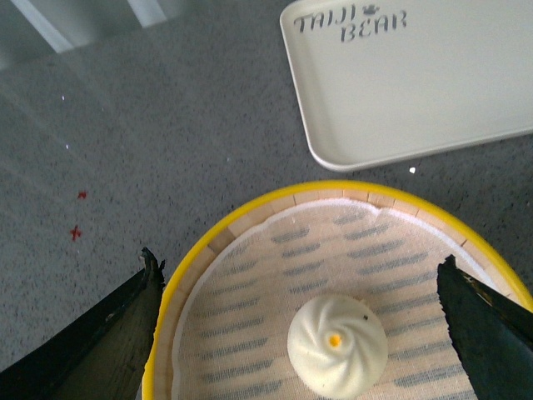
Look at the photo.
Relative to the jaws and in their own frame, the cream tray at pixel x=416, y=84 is 14.7 centimeters right, 0.7 centimeters up and 28.0 centimeters forward.
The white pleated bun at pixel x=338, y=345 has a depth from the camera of 17.9 centimeters.
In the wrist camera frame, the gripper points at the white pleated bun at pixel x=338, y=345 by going down.
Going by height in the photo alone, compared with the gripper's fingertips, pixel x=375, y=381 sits lower.
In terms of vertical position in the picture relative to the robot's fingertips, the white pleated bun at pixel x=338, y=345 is further down.
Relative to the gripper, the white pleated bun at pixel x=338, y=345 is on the right.
